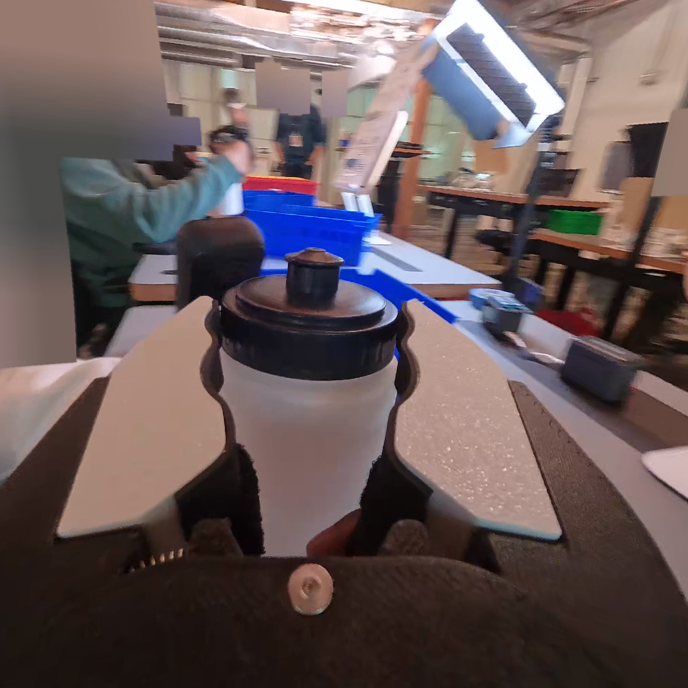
Of the spot at x=167, y=545 and the spot at x=314, y=478, nearest the camera position is the spot at x=167, y=545.
The distance of the spot at x=102, y=614 from the spot at x=438, y=553 is about 2.1 in.
Between the spot at x=650, y=503 and the spot at x=102, y=614, the one more in the foreground is the spot at x=102, y=614.
Relative to the camera, the spot at x=663, y=317 sits at a depth of 78.8 in.
The estimated distance from the spot at x=663, y=317 to the spot at x=314, y=478 is 91.9 in.
The spot at x=411, y=433 has a depth from the camera of 3.1 in.
